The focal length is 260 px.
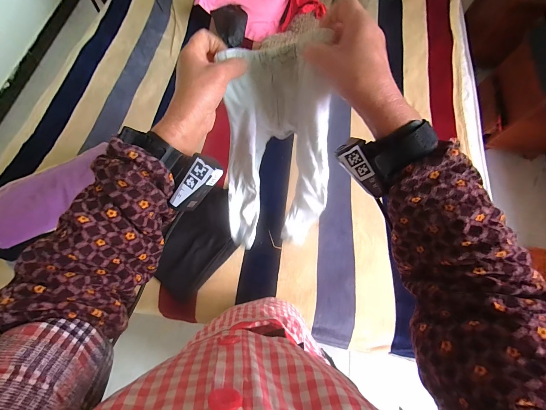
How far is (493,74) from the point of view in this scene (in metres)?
1.599

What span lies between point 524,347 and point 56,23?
101.64 inches

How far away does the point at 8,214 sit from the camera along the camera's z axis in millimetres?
788

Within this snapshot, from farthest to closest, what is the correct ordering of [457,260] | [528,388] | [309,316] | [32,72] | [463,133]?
[32,72] → [463,133] → [309,316] → [457,260] → [528,388]

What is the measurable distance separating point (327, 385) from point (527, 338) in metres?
0.156

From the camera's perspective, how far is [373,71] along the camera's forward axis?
9.38 inches

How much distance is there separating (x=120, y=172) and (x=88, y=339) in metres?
0.156

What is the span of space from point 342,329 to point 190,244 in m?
0.543

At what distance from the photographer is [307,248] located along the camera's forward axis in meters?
0.846

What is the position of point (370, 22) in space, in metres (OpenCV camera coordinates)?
(0.092, -0.173, 0.245)

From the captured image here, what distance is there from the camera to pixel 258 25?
46.47 inches

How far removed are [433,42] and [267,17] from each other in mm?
797

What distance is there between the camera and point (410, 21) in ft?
4.060

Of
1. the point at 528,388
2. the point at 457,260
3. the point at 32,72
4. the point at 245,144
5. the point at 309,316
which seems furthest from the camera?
the point at 32,72

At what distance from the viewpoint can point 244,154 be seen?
0.450m

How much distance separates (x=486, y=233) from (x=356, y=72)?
0.187m

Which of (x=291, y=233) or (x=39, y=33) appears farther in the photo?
(x=39, y=33)

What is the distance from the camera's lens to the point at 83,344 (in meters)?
0.229

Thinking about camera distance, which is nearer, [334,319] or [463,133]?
[334,319]

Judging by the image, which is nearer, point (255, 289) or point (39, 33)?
point (255, 289)

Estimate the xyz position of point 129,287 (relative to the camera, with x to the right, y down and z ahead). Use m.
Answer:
(-0.153, 0.088, 0.276)

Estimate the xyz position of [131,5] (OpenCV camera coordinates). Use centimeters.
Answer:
(-67.3, -94.9, 123.0)

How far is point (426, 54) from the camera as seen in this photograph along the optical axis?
119.7 cm
